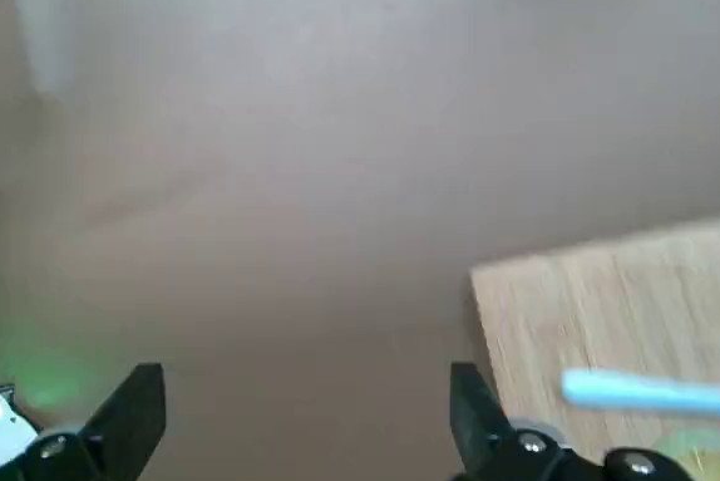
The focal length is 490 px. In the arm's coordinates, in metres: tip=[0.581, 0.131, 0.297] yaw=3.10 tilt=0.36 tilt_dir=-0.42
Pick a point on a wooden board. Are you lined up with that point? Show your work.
Wooden board: at (646, 302)
Where the gripper would land: (436, 261)
Gap right in the image: about 0.159 m
Gap up in the image: about -0.023 m
Image right, in the arm's axes = (cos(yaw), sin(yaw)) = (cos(3.10), sin(3.10)) = (-0.999, 0.042)
Image up, in the arm's axes = (-sin(yaw), cos(yaw)) = (-0.042, -0.999)
Move = gap right * image right + gap up * image up = 0.159 * (-0.999, 0.042) + (-0.023) * (-0.042, -0.999) = (-0.158, 0.030) m
New position = tip + move = (0.581, 0.131) + (-0.158, 0.030) = (0.423, 0.161) m
Length of the move = sqrt((-0.158)^2 + 0.030^2) = 0.161 m
Lined up (within 0.02 m)? 0.161 >= 0.02, so no
